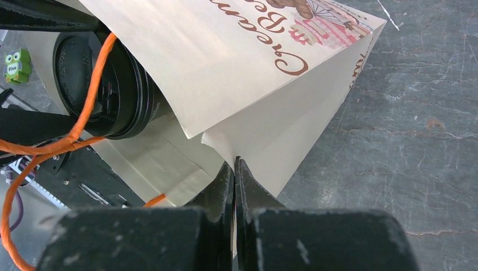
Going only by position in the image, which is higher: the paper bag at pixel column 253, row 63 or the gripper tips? The paper bag at pixel column 253, row 63 is higher in the image.
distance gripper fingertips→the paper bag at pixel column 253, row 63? Something like 6.2 centimeters.
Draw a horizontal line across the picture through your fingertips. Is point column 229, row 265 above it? No.
